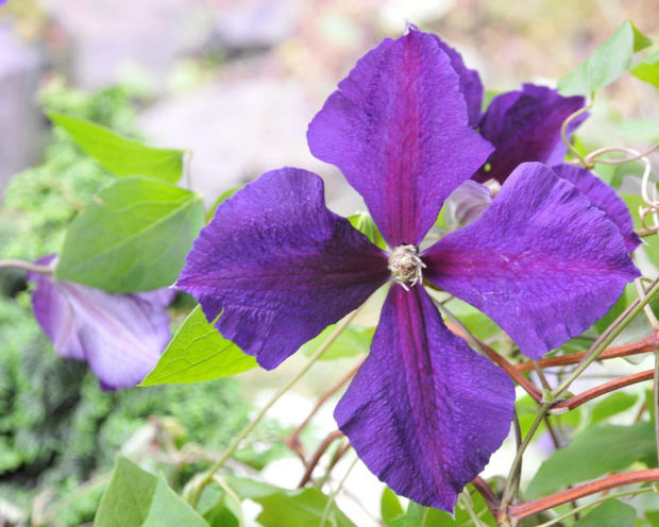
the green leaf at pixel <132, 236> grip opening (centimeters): 3.5
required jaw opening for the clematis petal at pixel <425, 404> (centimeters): 4.4
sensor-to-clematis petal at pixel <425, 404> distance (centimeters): 25.3
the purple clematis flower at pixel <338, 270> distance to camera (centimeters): 26.1
